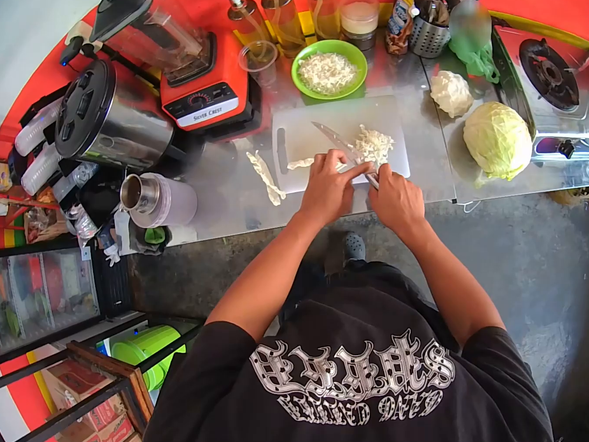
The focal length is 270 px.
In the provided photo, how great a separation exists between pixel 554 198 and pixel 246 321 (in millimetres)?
1807

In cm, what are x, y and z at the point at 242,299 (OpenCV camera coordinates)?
(-7.7, 11.2, 37.3)

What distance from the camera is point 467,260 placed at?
1.23 meters

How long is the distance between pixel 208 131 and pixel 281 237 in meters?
0.45

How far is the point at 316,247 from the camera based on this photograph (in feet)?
4.43

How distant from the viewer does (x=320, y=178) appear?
49.7 centimetres

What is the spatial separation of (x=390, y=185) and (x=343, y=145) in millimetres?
152

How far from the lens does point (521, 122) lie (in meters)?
0.40

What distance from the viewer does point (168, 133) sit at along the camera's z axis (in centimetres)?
60.4

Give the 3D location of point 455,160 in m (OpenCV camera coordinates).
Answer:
(0.388, -0.154, 0.558)

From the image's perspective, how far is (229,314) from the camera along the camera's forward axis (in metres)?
0.36

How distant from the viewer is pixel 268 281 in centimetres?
39.7

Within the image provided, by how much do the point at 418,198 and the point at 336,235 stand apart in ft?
2.98

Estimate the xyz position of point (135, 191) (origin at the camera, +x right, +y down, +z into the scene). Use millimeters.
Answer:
(-356, -67, 518)

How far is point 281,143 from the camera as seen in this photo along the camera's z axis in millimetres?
629

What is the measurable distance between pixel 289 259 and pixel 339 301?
107 mm

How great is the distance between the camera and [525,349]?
1.08 metres

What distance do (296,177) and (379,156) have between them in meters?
0.20
